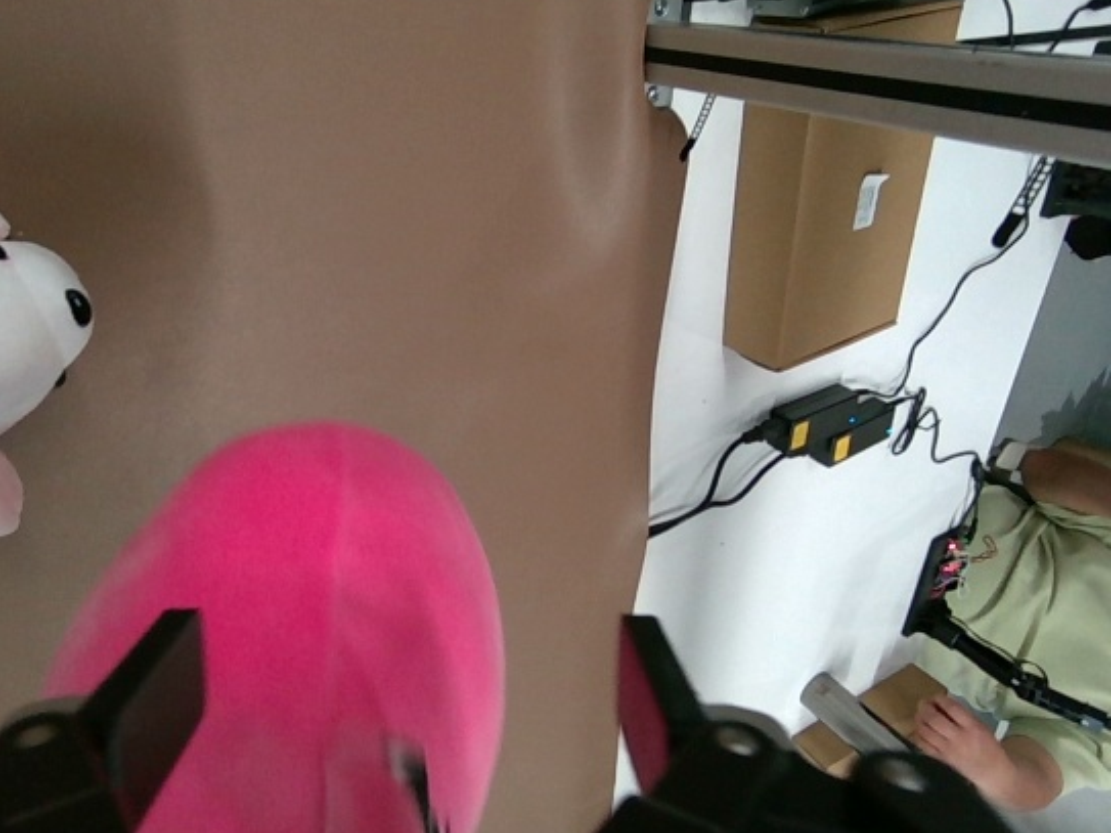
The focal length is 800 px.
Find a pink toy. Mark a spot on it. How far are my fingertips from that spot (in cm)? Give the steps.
Where the fingertips would meet: at (412, 670), depth ≈ 16.4 cm
Pink toy: at (326, 555), depth ≈ 19.4 cm
Ahead = object depth − fingertip depth = 19.4 − 16.4 = 3.0 cm
Right of the fingertips ≈ -2.3 cm
Down from the fingertips ≈ -1.7 cm
Straight-line distance = √(ahead² + right² + down²) = √(3.0² + (-2.3)² + (-1.7)²) = 4.1 cm
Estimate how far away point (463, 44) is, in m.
0.501
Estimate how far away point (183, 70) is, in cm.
43.0
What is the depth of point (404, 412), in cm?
59.5
